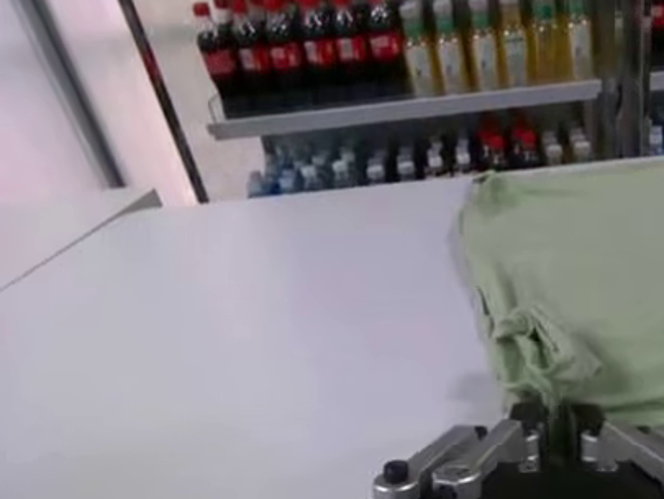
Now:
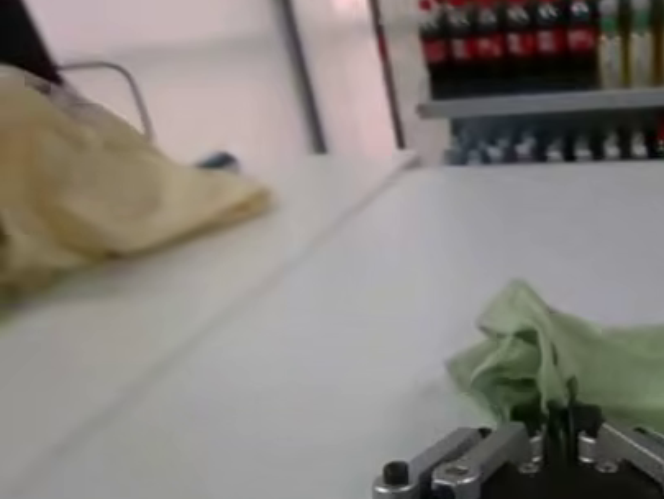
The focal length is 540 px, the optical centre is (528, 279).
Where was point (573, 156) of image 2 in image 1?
[395, 170]
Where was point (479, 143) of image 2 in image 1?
[294, 162]
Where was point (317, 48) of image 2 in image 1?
[91, 62]
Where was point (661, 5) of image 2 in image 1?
[464, 9]
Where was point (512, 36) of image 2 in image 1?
[309, 44]
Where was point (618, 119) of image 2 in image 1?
[441, 125]
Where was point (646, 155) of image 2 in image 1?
[470, 163]
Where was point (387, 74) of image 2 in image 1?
[161, 92]
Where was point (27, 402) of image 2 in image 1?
out of view
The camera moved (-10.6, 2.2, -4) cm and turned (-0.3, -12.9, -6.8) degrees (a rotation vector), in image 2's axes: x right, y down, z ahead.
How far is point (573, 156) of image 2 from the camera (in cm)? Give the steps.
Same point in image 1: (395, 170)
Lens distortion: small
With the camera's turn undone = (395, 170) rotated by (0.3, 12.9, 6.8) degrees = (532, 162)
Shift in x = 532 − 573 = -41 px
Pixels from centre = 532 − 528 = 4 px
Depth = (focal length × move right − pixels from centre × move ahead) / shift = (540 × (-10.6) − 4 × (-4)) / (-41) = (-5724 − (-16)) / (-41) = -5708 / (-41) = 139.2 cm
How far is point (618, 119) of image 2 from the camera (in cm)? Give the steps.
Same point in image 1: (441, 125)
Lens distortion: small
With the camera's turn undone = (441, 125) rotated by (0.3, 12.9, 6.8) degrees = (582, 121)
Shift in x = 582 − 618 = -36 px
Pixels from centre = 582 − 528 = 54 px
Depth = (focal length × move right − pixels from centre × move ahead) / shift = (540 × (-10.6) − 54 × (-4)) / (-36) = (-5724 − (-216)) / (-36) = -5508 / (-36) = 153.0 cm
